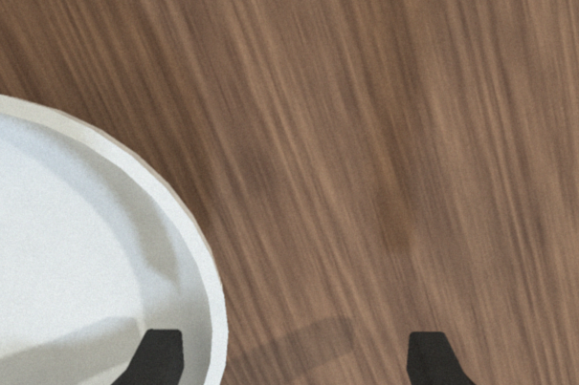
Where do I need to move, side to side and up and down, to be pointing at the bowl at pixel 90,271? Answer in centimetres. Roughly is fine. Number only. Use signs: + is right and down. -5, -1
Where do I need to move, side to side and up and down, to be pointing at the spot at pixel 474,210? Answer in centimetres. Roughly is fine. Number only. Positive means right and down. 4, -3
Where do I need to move, side to side and up and down, to be pointing at the spot at pixel 122,78? Answer in centimetres. Roughly is fine. Number only. Count right and down as positive. -4, -6
Where do I need to move, side to side and up and down, to be pointing at the spot at pixel 333,83? Answer in centimetres. Roughly is fine. Number only. Count right and down as positive. 1, -5
Quick one: depth of the bowl? Answer in centimetres. Roughly is fine. Number only. 12
How far should the end effector advance along its axis to be level with the spot at pixel 122,78? Answer in centimetres. Roughly is fine. Number only. 2
